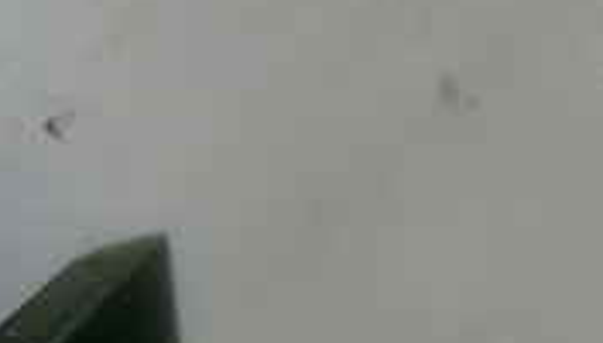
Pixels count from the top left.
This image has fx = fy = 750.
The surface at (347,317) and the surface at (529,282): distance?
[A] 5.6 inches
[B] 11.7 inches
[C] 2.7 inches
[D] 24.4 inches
C
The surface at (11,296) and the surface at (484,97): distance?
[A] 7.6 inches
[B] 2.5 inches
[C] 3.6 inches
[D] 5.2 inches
A
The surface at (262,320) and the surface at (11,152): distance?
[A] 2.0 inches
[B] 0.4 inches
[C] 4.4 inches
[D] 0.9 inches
C
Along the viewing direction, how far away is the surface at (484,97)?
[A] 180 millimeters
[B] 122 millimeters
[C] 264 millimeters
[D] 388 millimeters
C
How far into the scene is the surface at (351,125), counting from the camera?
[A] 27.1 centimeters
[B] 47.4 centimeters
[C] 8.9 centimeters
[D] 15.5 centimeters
A
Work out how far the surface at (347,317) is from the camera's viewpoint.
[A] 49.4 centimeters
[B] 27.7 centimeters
B
